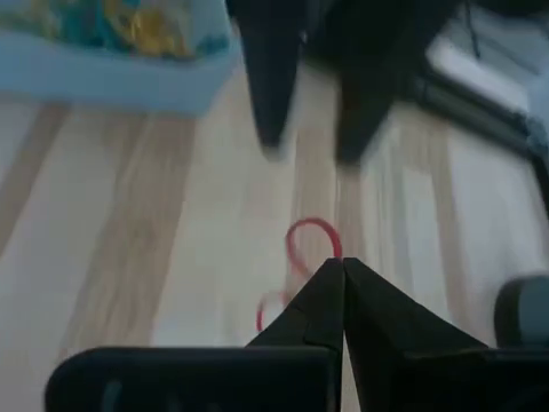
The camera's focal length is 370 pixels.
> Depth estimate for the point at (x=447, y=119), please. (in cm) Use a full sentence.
The camera depth at the point at (x=447, y=119) is 47.6 centimeters.
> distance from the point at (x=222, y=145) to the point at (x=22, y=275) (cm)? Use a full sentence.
The point at (x=22, y=275) lies at a distance from the point at (x=222, y=145) of about 16.1 centimeters.
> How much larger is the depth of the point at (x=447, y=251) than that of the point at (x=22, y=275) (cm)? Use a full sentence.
The point at (x=447, y=251) sits deeper in the scene than the point at (x=22, y=275), by 15.5 centimeters.
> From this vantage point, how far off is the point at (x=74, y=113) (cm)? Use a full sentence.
Measured from the camera, the point at (x=74, y=113) is 27.0 centimeters away.
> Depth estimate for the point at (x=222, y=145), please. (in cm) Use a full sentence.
Looking through the camera, the point at (x=222, y=145) is about 31.1 centimeters away.
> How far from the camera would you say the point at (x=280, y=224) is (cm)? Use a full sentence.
In this image, the depth of the point at (x=280, y=224) is roughly 30.4 centimeters.
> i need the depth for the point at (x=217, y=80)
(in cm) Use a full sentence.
The depth of the point at (x=217, y=80) is 28.2 centimeters.
